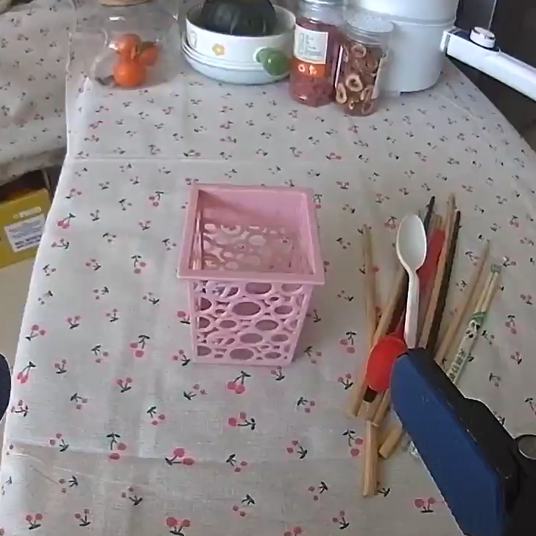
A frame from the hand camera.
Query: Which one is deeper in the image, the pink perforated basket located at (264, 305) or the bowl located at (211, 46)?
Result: the bowl
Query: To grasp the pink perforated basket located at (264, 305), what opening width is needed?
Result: 7.8 cm
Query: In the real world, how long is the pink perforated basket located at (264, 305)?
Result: 11.9 cm
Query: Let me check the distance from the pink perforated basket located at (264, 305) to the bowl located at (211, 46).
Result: 40.3 cm
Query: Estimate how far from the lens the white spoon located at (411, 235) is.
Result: 36.6 cm
